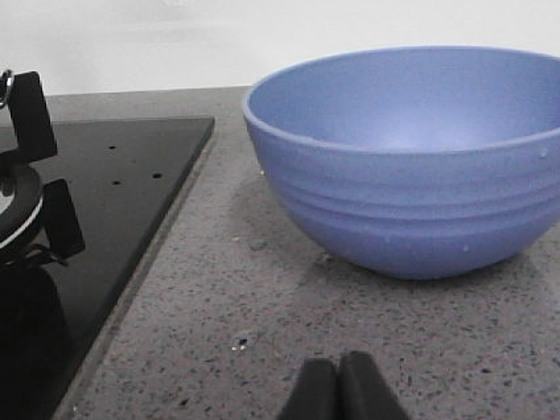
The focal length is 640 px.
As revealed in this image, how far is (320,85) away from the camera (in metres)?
0.322

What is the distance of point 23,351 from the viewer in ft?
0.799

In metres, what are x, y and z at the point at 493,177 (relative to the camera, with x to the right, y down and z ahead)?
(0.067, -0.010, 0.199)

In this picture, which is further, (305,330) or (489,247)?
(305,330)

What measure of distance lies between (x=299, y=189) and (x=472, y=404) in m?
0.094

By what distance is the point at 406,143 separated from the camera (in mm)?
337

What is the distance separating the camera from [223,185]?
38.4 centimetres

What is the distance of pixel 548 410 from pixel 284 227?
0.164 m

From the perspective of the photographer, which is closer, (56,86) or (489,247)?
(489,247)

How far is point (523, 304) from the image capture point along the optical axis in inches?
9.69

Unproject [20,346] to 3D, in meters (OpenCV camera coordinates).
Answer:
(-0.094, 0.050, 0.247)

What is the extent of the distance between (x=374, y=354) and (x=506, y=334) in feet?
0.163

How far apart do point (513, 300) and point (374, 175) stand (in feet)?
0.293

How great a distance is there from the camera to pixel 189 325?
25.8 centimetres

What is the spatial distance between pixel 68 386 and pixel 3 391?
0.020m

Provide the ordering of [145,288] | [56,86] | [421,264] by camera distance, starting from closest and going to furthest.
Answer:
[421,264]
[145,288]
[56,86]

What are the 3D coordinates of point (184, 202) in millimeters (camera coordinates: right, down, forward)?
(-53, -4, 365)

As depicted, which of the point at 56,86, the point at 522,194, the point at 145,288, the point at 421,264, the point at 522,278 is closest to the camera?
the point at 522,194

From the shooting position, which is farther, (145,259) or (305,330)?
(145,259)

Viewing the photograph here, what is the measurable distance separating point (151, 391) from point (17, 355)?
53 mm

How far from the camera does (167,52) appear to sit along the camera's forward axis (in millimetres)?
577

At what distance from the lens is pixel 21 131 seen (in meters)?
0.384

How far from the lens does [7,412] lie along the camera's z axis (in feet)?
0.706
